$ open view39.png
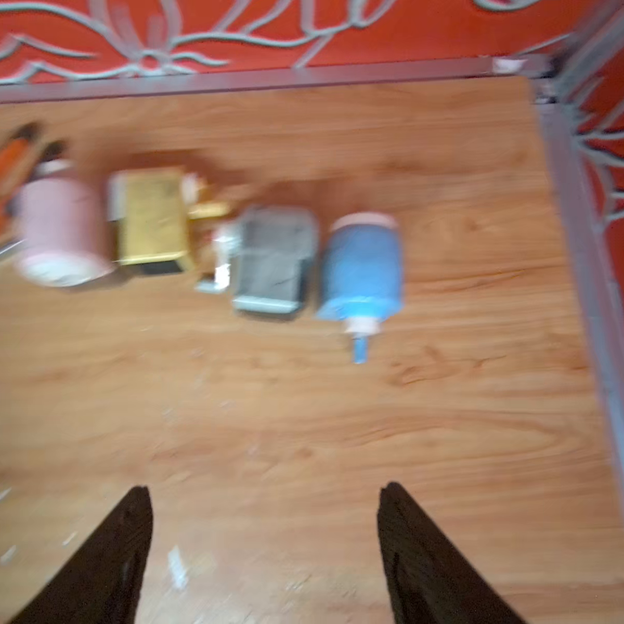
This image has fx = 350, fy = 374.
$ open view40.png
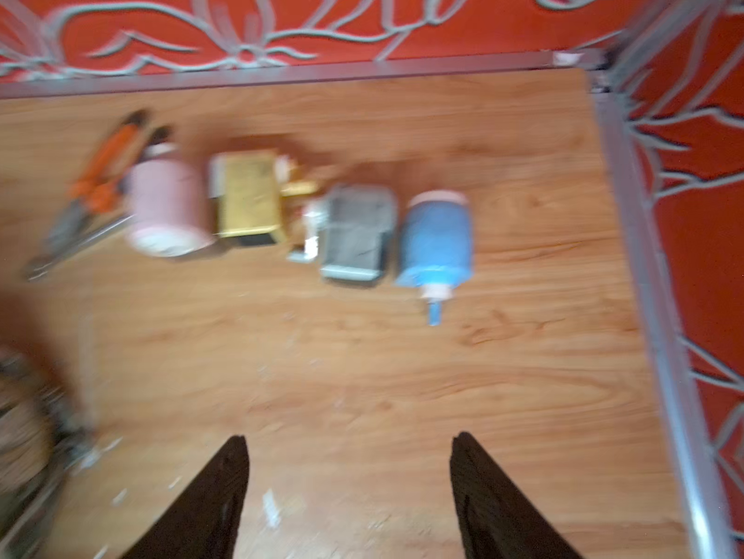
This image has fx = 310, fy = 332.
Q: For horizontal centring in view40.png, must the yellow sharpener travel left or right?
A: right
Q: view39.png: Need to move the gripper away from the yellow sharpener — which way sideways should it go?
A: right
